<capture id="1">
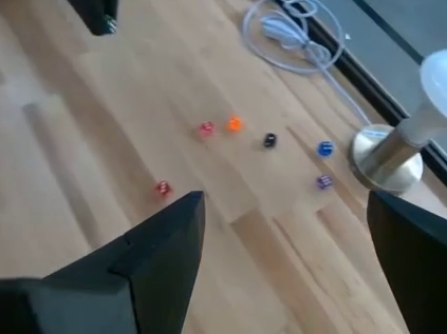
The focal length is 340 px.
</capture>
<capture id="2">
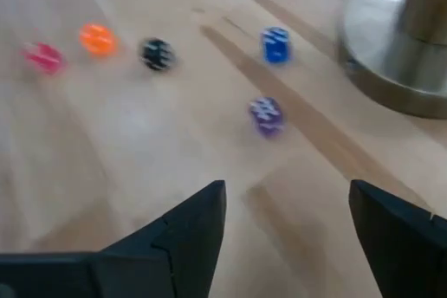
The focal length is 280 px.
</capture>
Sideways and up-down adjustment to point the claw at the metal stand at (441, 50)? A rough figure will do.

Right 0.07 metres, up 0.05 metres.

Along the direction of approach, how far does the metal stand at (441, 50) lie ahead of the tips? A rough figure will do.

About 0.04 metres.

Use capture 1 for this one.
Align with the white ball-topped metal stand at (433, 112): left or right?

Right.

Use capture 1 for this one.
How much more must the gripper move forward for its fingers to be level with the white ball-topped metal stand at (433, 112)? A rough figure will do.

About 0.22 metres.

